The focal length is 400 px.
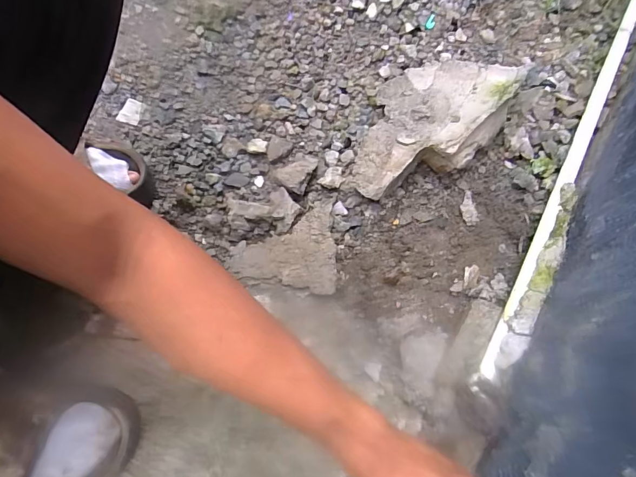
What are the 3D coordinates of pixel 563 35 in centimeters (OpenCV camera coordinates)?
(40.5, -33.5, 65.6)

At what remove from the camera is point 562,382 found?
363 mm

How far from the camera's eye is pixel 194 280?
0.900 ft

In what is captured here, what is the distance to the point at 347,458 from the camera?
0.30m

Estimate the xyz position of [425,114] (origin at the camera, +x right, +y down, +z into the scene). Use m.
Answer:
(0.153, -0.176, 0.568)

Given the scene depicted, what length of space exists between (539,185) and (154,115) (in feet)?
1.94

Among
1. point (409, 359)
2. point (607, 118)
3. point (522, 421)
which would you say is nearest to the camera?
point (522, 421)

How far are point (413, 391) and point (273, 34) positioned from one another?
0.59 m

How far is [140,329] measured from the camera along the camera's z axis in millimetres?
283

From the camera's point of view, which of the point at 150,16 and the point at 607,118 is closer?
the point at 607,118

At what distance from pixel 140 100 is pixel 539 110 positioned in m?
0.62

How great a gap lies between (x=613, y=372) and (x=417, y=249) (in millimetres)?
280

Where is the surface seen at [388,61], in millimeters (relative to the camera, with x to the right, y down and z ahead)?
(117, -292, 659)

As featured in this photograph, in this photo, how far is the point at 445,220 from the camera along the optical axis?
1.882 ft

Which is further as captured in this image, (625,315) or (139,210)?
(625,315)

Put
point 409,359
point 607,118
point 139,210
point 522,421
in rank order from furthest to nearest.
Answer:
point 607,118 > point 409,359 > point 522,421 > point 139,210

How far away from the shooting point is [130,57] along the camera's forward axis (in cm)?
65.3

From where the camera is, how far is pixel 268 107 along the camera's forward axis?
631 mm

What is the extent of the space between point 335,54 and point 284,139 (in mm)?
179

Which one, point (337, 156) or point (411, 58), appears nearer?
point (337, 156)

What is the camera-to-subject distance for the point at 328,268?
52.1 centimetres

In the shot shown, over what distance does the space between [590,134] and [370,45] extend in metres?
0.37

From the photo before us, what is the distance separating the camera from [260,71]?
2.140ft
